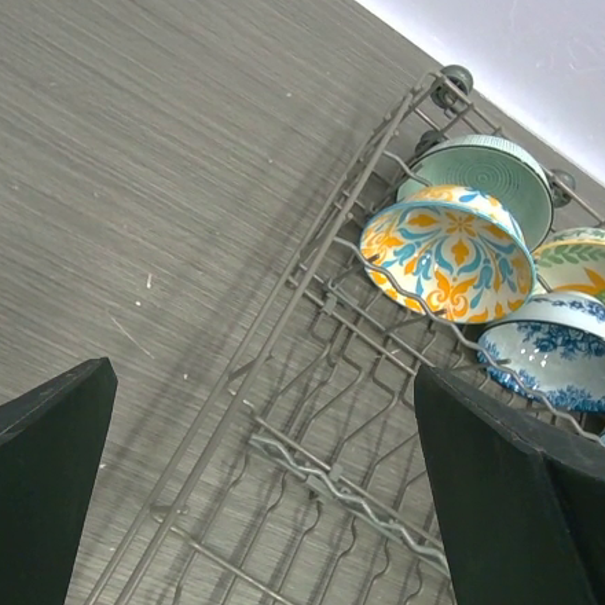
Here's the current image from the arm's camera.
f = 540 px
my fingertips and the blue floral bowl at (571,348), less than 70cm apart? yep
